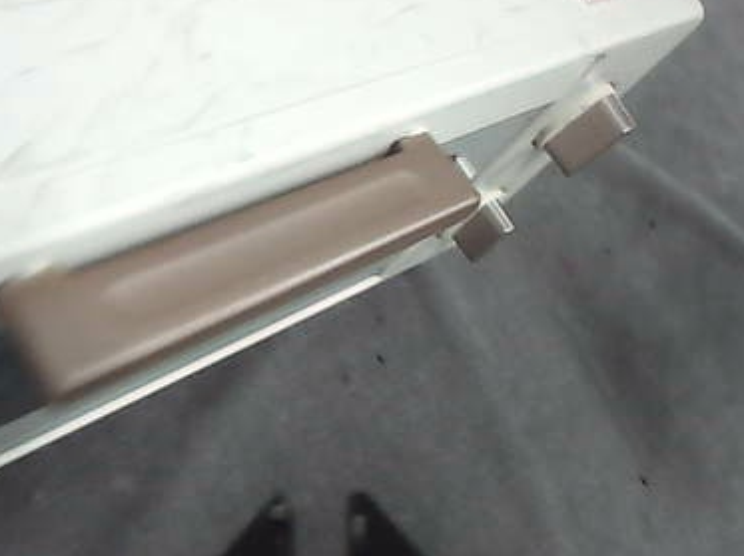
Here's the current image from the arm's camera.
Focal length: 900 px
1. Determine the physical width of the handle.
Close to 26 millimetres.
